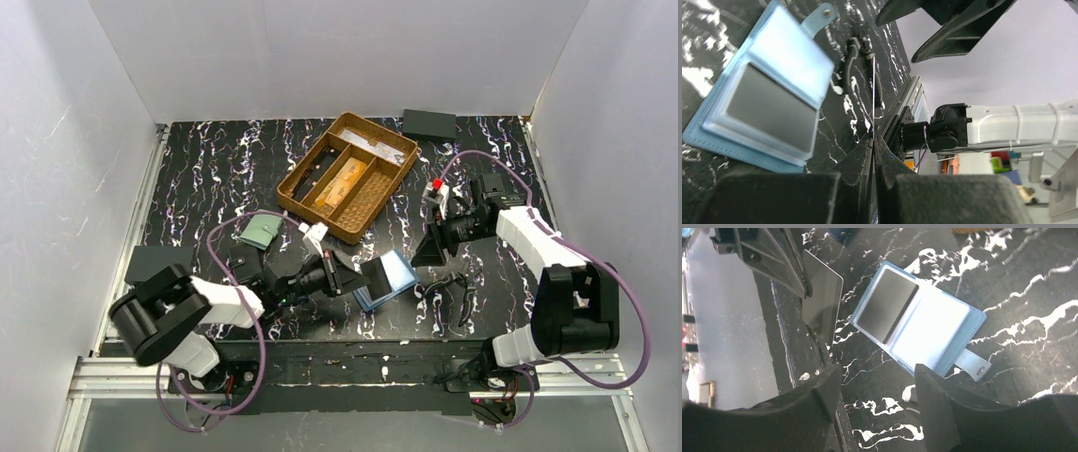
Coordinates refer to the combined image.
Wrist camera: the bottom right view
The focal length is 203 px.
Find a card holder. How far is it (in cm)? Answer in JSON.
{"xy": [936, 328], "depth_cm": 22.7}
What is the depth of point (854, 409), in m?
0.299
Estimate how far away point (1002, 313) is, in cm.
20.8
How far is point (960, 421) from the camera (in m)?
0.070
